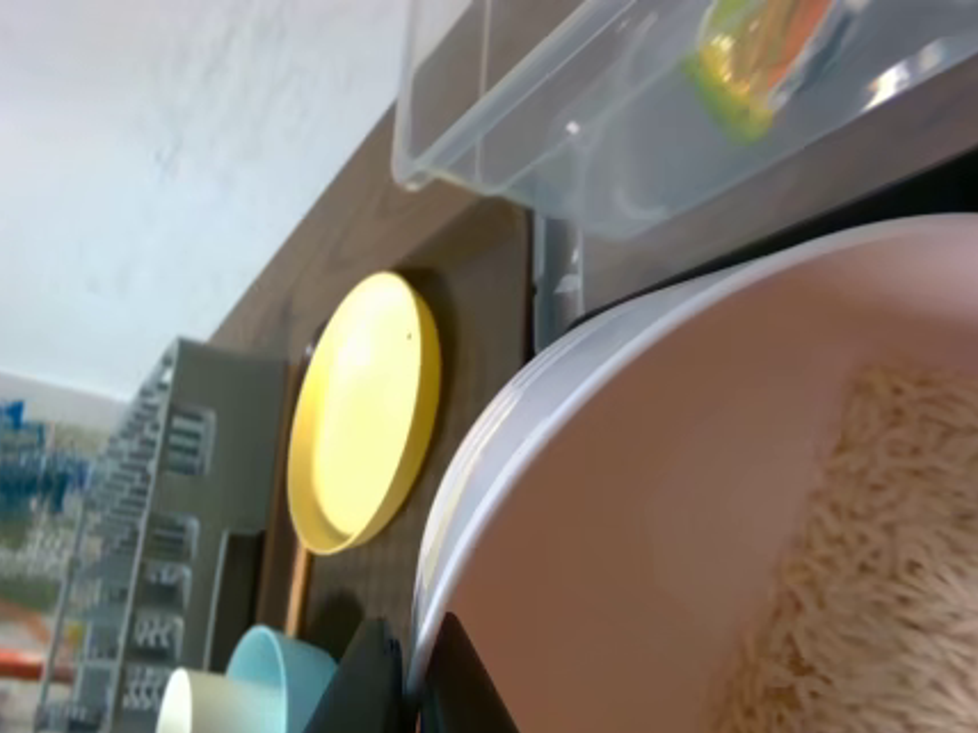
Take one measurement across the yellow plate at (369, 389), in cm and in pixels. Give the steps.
Real size ≈ 18.1 cm
Opposite edges: (325, 553), (403, 281)
Size in the image = √((403 - 325)² + (553 - 281)²) = 283 px
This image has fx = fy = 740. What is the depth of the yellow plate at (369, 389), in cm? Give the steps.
Distance from the camera = focal length × real size / size in the image = 740 × 18.1 / 283 = 47.3 cm
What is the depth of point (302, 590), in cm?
52.0
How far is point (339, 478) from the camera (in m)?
0.509
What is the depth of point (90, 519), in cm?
102.0
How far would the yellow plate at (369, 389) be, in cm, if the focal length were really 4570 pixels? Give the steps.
Distance from the camera = focal length × real size / size in the image = 4570 × 18.1 / 283 = 292.3 cm
